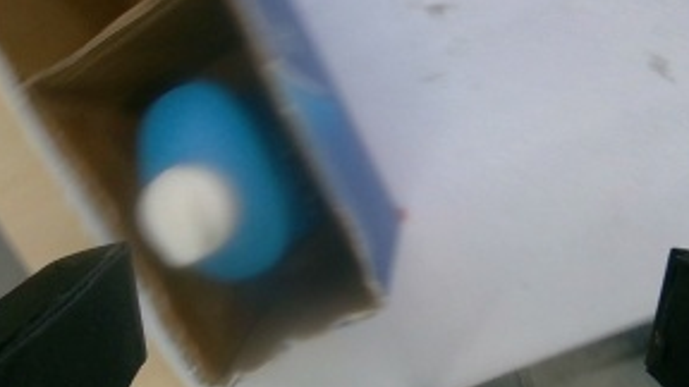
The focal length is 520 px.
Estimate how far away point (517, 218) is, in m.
0.36
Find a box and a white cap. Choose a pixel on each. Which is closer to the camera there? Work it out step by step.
Box: at (111, 27), depth ≈ 20.5 cm
White cap: at (187, 211), depth ≈ 17.5 cm
Depths: 17.5 < 20.5
Closer: white cap
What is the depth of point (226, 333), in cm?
26.1
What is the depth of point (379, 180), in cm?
36.2
